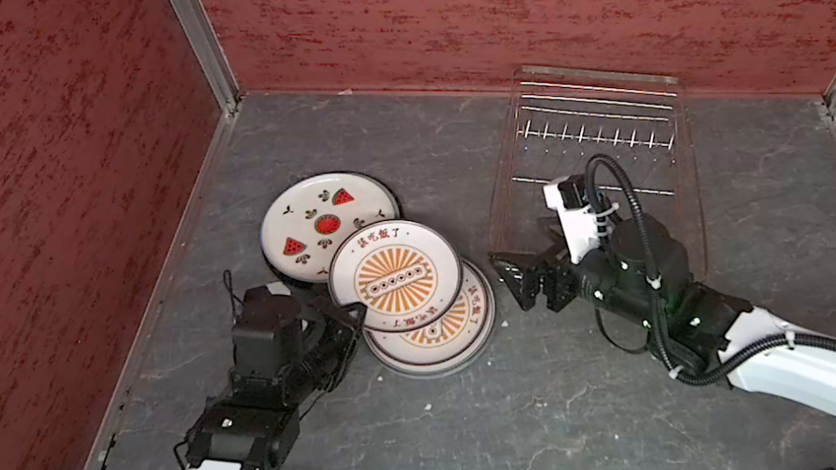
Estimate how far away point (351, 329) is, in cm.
72.4
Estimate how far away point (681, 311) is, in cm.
64.9
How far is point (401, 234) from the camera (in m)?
0.921
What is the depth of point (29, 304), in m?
0.752
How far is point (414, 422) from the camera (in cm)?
85.0
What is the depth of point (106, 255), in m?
0.897
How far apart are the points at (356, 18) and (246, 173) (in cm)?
33.7
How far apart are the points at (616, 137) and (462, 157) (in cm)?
28.3
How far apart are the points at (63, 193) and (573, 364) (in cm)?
71.0
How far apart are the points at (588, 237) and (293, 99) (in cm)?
76.7
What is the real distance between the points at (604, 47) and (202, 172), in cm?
78.7
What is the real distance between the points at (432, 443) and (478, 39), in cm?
67.9
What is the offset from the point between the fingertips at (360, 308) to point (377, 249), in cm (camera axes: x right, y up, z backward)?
0.9, 6.8, -6.7
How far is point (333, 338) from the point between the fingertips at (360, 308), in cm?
10.3
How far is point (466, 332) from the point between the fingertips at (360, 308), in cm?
15.9
